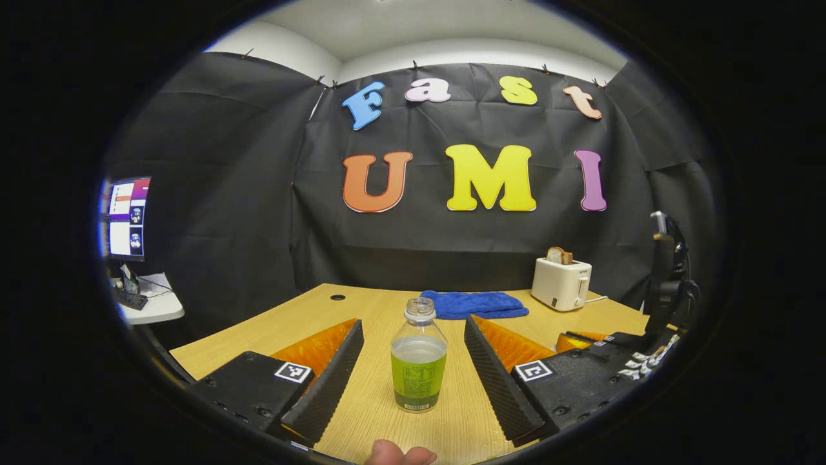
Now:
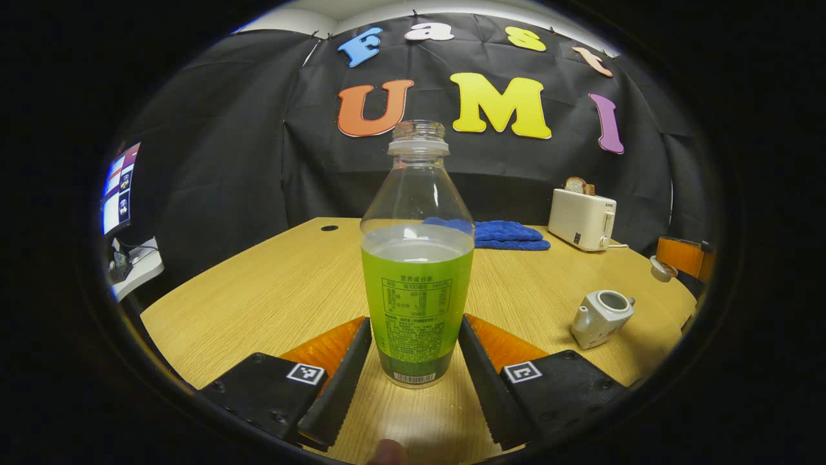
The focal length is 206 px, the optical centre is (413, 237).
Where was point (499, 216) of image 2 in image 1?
[488, 285]
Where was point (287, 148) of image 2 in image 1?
[295, 213]
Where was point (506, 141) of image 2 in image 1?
[495, 217]
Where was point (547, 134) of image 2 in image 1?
[532, 206]
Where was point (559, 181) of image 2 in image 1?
[541, 250]
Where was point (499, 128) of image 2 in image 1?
[488, 205]
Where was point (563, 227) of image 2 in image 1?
[543, 291]
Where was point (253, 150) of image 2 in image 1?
[264, 211]
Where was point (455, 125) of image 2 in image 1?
[449, 204]
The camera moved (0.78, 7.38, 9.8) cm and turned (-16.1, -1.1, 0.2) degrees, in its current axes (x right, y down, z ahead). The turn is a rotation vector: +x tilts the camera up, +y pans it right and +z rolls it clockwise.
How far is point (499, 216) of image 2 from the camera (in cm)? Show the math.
In image 1: (488, 285)
Lens distortion: too large to triangulate
Depth by eye: about 62.0 cm
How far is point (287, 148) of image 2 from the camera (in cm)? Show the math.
In image 1: (295, 213)
Lens distortion: too large to triangulate
Depth by eye: about 66.6 cm
